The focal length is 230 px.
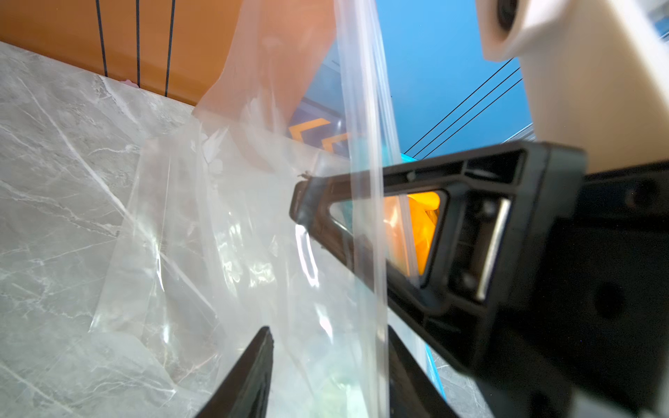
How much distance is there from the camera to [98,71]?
0.335 metres

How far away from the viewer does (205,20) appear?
0.308m

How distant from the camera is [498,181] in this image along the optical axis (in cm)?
6.6

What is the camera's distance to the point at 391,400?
78 millimetres

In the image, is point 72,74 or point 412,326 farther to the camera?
point 72,74

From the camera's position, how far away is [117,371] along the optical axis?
0.667 feet

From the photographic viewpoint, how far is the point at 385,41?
1.221ft

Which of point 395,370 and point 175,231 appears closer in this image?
point 395,370

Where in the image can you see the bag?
(217,235)

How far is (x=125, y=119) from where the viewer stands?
309mm

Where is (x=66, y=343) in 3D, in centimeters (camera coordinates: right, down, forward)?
(-21.8, 10.9, 19.5)

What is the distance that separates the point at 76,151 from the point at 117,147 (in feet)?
0.119

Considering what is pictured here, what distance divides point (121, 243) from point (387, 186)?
11.42 inches

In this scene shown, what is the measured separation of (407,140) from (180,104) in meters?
0.479

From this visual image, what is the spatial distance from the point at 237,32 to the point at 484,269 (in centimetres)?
40.6

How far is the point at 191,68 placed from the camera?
35.3 cm

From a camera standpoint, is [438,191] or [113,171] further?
[113,171]

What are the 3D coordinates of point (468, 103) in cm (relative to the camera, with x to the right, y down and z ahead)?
(31.1, -20.9, 51.5)
